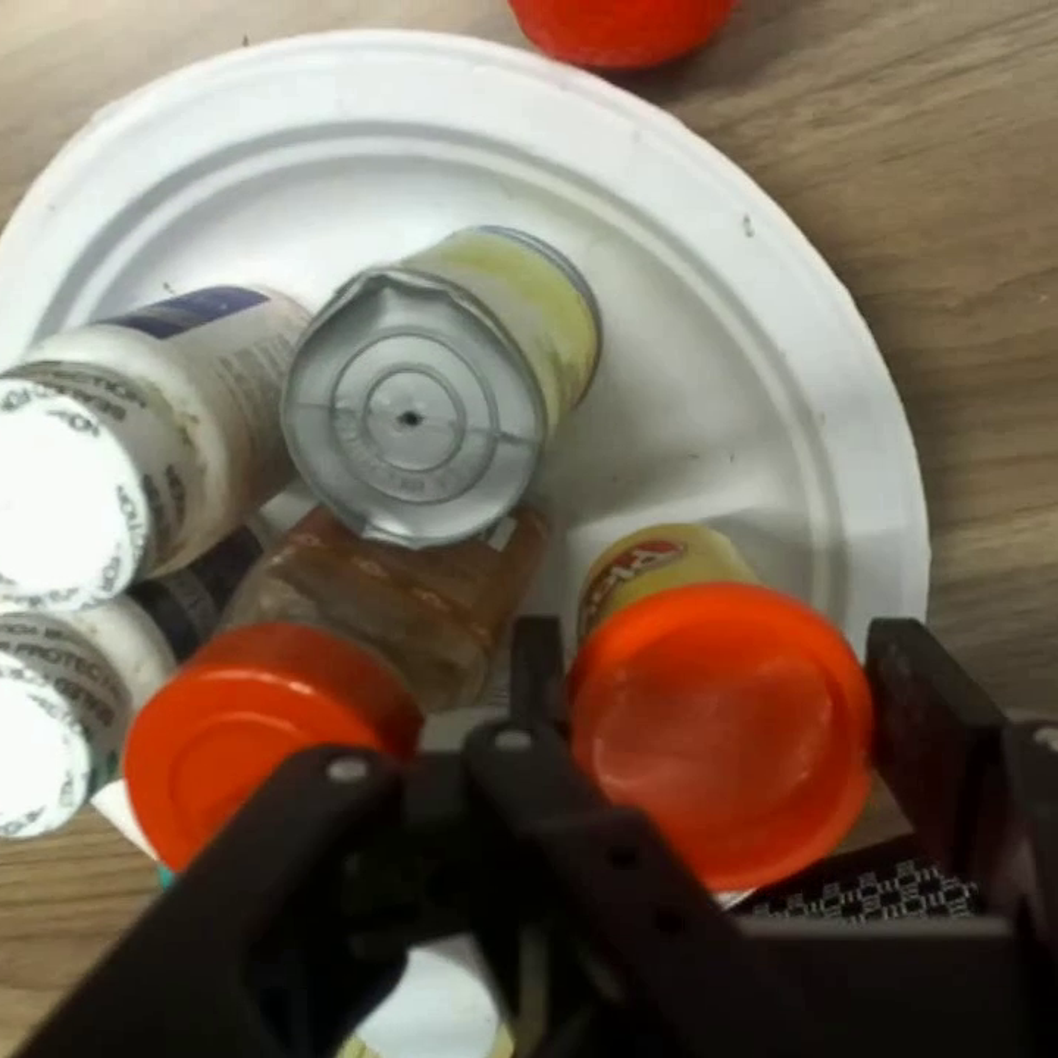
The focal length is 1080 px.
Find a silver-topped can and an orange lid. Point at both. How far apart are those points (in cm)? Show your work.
Silver-topped can: at (443, 365), depth ≈ 17.0 cm
Orange lid: at (717, 685), depth ≈ 16.2 cm
Offset in the image plane ≈ 6.5 cm
Depth offset = 17.0 - 16.2 = 0.8 cm
Total distance = sqrt(offset in the image plane^2 + depth offset^2) = sqrt(6.5^2 + 0.8^2) = 6.5 cm
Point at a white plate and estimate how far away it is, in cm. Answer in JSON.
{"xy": [313, 152], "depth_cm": 21.2}
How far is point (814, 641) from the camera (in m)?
0.158
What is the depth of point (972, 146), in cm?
20.3
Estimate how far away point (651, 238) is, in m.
0.204
